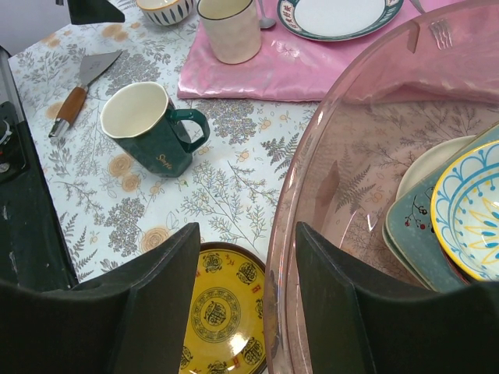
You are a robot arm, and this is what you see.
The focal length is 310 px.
Q: Is a right pan the correct fix for the dark mug being off-centre?
A: no
Q: Compared with the spot now at the image centre, does the dark mug slip out of the picture earlier or later when the camera turns right?
A: earlier
